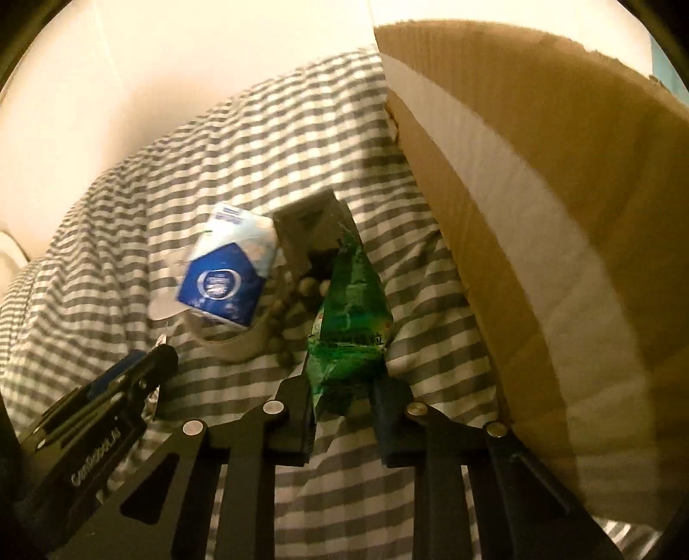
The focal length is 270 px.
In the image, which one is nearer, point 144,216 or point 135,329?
point 135,329

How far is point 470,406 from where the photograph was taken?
0.114m

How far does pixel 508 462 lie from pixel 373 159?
23.3cm

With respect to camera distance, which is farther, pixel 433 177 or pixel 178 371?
pixel 178 371

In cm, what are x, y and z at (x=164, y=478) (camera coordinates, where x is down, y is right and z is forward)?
(5.0, -4.7, 4.4)

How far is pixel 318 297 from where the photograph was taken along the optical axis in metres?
0.145

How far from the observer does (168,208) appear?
0.757 ft

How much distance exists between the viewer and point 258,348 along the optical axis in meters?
0.164

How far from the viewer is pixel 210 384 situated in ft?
0.524

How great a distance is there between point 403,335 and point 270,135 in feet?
0.725

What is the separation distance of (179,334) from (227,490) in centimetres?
18.1

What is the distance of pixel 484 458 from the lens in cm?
5.7

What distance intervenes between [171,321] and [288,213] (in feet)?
0.479

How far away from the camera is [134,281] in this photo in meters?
0.213

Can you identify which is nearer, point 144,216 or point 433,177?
point 433,177

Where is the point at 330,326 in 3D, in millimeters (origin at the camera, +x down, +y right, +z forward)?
(14, -5, 97)

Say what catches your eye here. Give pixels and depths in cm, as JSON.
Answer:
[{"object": "green packet", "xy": [351, 310], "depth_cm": 9.9}, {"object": "cardboard box", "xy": [538, 216], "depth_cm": 4.4}]

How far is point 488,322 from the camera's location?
0.096 meters
